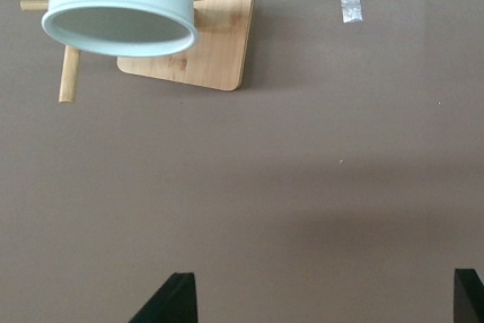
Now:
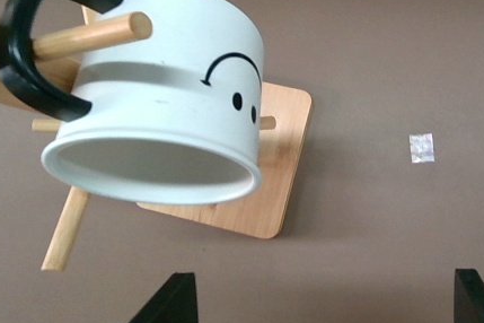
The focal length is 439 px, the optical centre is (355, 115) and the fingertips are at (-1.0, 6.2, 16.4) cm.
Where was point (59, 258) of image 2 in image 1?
[69, 94]
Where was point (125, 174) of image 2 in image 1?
[102, 35]
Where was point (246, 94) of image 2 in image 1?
out of view
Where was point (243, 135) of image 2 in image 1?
[178, 2]
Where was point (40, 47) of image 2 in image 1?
out of view
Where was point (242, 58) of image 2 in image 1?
out of view
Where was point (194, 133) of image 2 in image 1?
[142, 2]
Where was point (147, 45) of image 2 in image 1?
out of view
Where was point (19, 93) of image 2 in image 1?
out of view
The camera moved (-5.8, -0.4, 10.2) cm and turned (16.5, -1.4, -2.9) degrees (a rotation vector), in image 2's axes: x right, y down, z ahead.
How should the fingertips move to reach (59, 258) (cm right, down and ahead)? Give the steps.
Match in image 1: (69, 94)
Lens distortion: small
Without the rotation = (69, 94) rotated by (-16.5, 1.4, 2.9) degrees = (76, 207)
Disparity in y = 207 − 258 = -51 px
Pixels from centre = 207 − 115 = 92 px
Depth = (focal length × move down − pixels from centre × move ahead) / disparity = (439 × (-0.4) − 92 × 10.2) / (-51) = (-175.6 − 938.4) / (-51) = -1114 / (-51) = 21.8 cm
Right of the camera ≈ -14.9 cm
Down from the camera ≈ 7.2 cm
From the fingertips = (right, down, depth) − fingertips = (-14.9, 7.2, 21.8) − (-1.0, 6.2, 16.4) = (-13.9, 1.0, 5.4) cm
If I closed now, would that point be between the fingertips? no
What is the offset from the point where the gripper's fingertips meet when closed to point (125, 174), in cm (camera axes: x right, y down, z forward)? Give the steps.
Match in image 1: (102, 35)
Lens distortion: small
Without the rotation = (102, 35) rotated by (-16.5, 1.4, 2.9) degrees = (121, 151)
Disparity in y = 151 − 174 = -23 px
Pixels from centre = 151 − 115 = 36 px
Depth = (focal length × move down − pixels from centre × move ahead) / disparity = (439 × (-0.4) − 36 × 10.2) / (-23) = (-175.6 − 367.2) / (-23) = -542.8 / (-23) = 23.6 cm
Right of the camera = (x − centre x) × depth / focal length = (125 − 355) × 23.6 / 439 = -12.4 cm
Down from the camera = (y − centre y) × depth / focal length = (174 − 115) × 23.6 / 439 = 3.2 cm
From the fingertips = (right, down, depth) − fingertips = (-12.4, 3.2, 23.6) − (-1.0, 6.2, 16.4) = (-11.4, -3.0, 7.2) cm
If I closed now, would that point be between the fingertips? no
